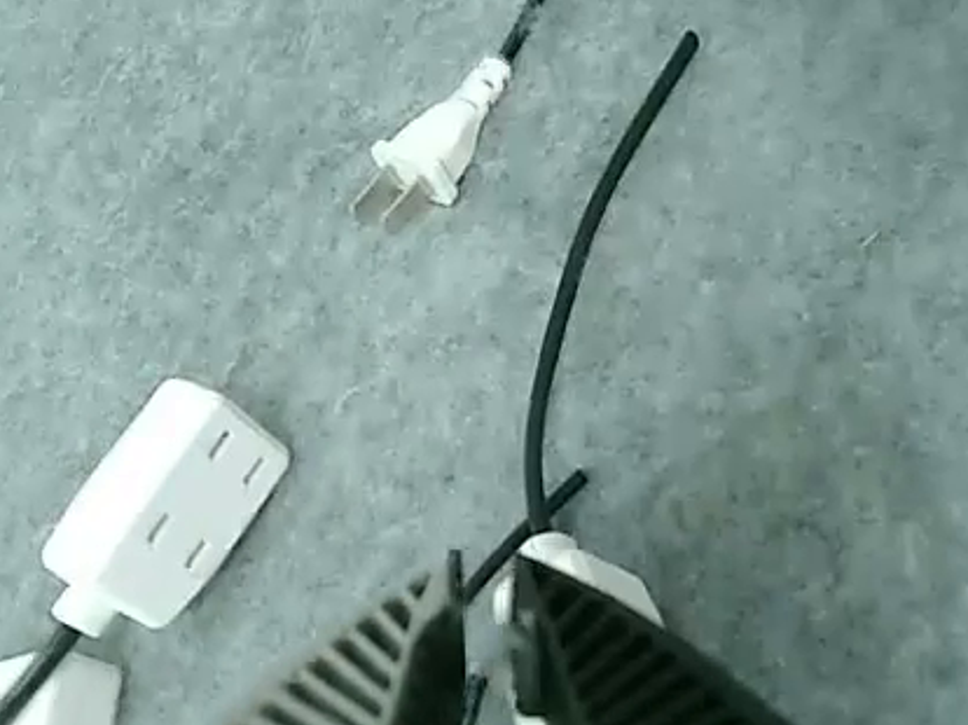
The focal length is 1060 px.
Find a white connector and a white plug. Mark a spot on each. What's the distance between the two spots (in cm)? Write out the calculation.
White connector: at (424, 164), depth ≈ 20.6 cm
White plug: at (185, 480), depth ≈ 20.2 cm
Offset in the image plane ≈ 7.5 cm
Depth offset = 20.6 - 20.2 = 0.4 cm
Distance = √(offset in the image plane² + depth offset²) = √(7.5² + 0.4²) = 7.5 cm
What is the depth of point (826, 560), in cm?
17.1
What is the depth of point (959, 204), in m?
0.18
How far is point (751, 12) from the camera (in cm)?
20.1
